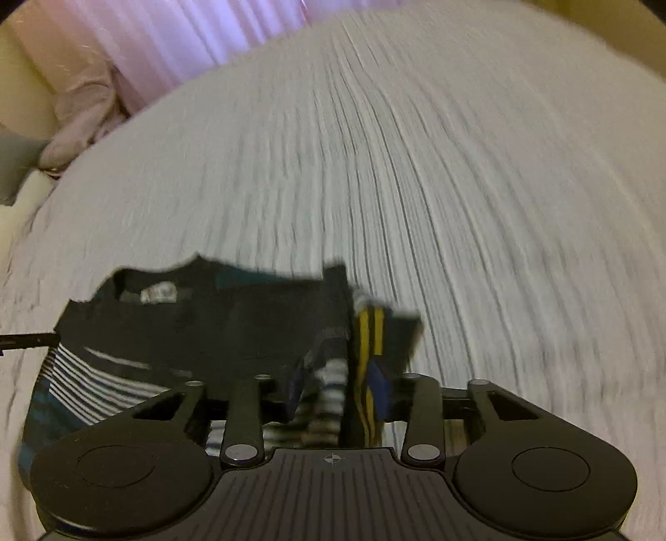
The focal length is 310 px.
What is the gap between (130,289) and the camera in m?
0.250

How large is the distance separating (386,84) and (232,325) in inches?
13.77

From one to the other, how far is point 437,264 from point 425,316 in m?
0.039

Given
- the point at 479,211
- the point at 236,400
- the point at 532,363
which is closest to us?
the point at 236,400

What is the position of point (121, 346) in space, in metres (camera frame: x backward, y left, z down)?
(-0.213, 0.165, 0.046)

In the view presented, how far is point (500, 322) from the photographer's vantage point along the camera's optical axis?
171 mm

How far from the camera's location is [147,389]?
0.617 feet

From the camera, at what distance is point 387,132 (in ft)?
0.935

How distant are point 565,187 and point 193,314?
1.022 feet

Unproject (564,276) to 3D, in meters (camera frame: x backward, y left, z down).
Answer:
(-0.166, -0.163, -0.010)

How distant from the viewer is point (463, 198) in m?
0.220

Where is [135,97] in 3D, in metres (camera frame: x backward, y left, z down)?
(-1.107, 0.927, -0.945)

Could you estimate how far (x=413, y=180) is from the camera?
24.4 centimetres

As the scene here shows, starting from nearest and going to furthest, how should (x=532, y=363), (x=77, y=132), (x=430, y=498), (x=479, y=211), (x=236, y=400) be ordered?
(x=430, y=498), (x=236, y=400), (x=532, y=363), (x=479, y=211), (x=77, y=132)

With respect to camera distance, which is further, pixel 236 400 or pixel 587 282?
pixel 587 282

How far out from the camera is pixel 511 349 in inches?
6.36

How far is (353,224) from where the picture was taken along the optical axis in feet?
0.792

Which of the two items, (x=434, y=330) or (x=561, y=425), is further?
(x=434, y=330)

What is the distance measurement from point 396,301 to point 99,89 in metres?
1.612

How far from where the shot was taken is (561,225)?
0.181 metres

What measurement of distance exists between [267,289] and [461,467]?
16.7 centimetres

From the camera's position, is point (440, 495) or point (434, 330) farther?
point (434, 330)

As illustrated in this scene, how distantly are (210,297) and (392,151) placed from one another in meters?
0.206
